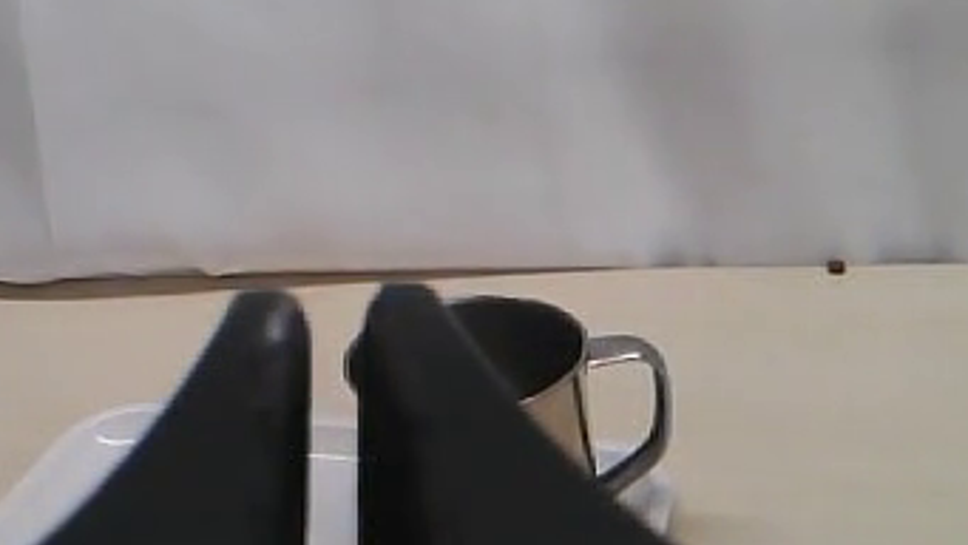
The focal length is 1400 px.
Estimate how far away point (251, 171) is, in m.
0.728
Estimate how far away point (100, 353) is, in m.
0.699
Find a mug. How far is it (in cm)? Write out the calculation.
Location: (537, 350)
Edges: (503, 295), (662, 453)
Size in pixels = sqrt((662 - 503)^2 + (453 - 295)^2) = 224 px
True size: about 7.7 cm
Depth = focal length * true size / size in pixels = 1400 * 7.7 / 224 = 48.1 cm
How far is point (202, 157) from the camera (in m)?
0.732
